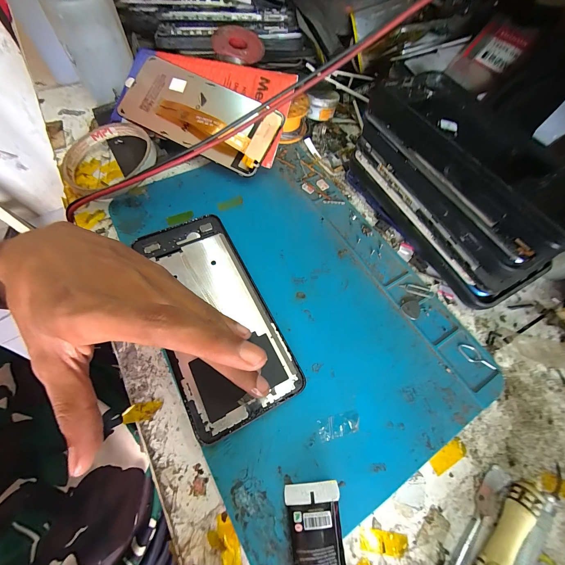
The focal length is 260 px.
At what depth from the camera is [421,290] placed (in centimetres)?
21.0

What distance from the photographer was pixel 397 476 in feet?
0.51

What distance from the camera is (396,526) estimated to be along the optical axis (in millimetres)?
146

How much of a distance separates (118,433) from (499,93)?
527mm

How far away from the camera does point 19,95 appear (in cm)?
99.6

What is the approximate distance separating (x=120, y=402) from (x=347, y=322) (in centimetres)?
31.3

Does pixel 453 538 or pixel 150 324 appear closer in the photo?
pixel 150 324

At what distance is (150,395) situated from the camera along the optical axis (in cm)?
16.8

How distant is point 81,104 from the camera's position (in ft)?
0.99

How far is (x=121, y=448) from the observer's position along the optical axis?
320 millimetres

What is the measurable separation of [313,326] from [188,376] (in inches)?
3.62

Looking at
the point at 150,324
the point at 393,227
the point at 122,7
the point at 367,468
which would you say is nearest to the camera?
the point at 150,324

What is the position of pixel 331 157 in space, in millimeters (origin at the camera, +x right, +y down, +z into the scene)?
(52, -132, 278)

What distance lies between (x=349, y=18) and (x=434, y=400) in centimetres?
39.0

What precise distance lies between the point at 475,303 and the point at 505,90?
7.35 inches

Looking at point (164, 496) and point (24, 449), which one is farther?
point (24, 449)

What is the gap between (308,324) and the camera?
0.19 metres

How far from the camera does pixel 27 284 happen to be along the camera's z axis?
132mm

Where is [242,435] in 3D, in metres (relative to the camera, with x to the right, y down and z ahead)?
(-0.024, 0.093, 0.159)

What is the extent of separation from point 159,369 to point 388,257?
0.20 metres

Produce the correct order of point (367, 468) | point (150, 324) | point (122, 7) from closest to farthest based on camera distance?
point (150, 324)
point (367, 468)
point (122, 7)

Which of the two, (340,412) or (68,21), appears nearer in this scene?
(340,412)

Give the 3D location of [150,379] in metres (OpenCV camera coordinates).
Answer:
(-0.087, 0.064, 0.172)
